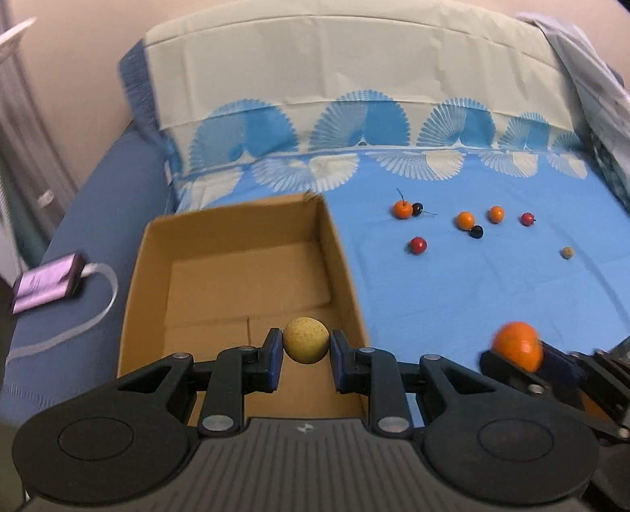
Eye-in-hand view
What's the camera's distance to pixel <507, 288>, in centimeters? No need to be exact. 47 cm.
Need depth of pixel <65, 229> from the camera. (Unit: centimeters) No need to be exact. 39 cm.
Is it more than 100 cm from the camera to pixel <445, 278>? No.
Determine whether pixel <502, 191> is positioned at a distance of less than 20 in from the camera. No.
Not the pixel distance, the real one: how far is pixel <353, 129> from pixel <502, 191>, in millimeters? 413 mm.
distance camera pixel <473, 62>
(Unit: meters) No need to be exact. 0.60 m.
